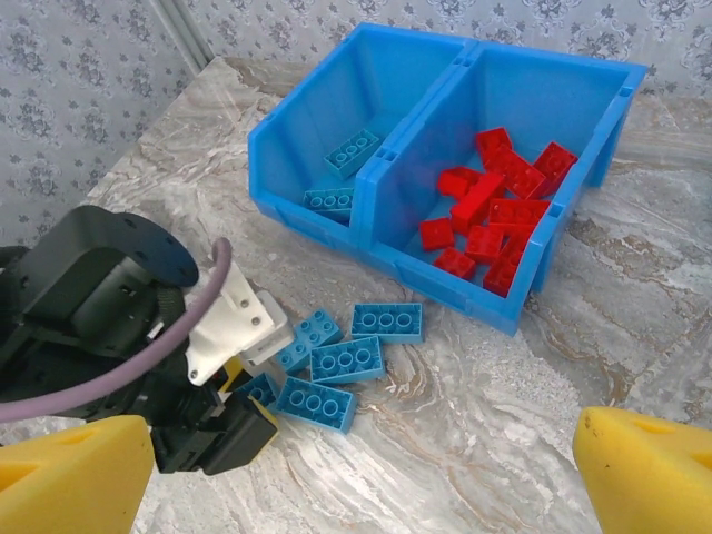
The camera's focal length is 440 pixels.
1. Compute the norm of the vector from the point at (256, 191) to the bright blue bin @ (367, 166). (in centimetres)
14.9 centimeters
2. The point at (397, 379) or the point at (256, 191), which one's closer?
the point at (397, 379)
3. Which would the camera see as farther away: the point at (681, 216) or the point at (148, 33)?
the point at (148, 33)
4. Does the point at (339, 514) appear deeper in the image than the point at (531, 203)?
no
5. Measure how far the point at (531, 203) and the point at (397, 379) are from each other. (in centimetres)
20.9 centimeters
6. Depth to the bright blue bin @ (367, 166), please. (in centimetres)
37.3 centimeters
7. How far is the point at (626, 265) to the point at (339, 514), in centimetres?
32.7 centimeters
